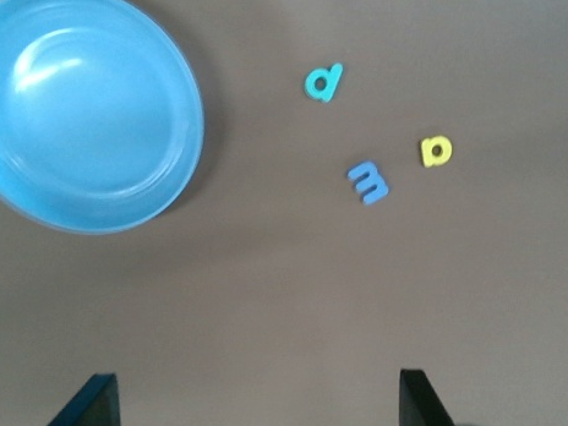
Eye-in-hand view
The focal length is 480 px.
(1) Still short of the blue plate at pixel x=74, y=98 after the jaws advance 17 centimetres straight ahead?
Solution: Yep.
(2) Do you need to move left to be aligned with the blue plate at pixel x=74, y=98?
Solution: Yep.
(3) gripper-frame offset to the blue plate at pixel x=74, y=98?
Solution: Left 17.0 centimetres, then up 12.7 centimetres, then forward 23.9 centimetres.
